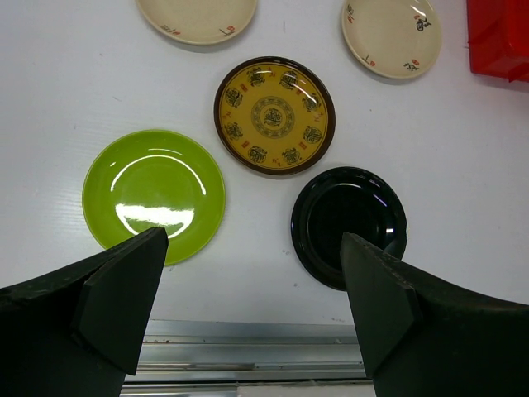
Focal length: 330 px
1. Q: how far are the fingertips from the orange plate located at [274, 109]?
About 11.3 in from the orange plate located at [274, 109].
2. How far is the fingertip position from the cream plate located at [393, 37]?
17.3 in in a straight line.
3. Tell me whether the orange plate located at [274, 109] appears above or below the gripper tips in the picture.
In the picture, the orange plate located at [274, 109] is above the gripper tips.
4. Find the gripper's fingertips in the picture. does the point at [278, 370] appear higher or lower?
In the picture, the point at [278, 370] appears lower than the gripper's fingertips.
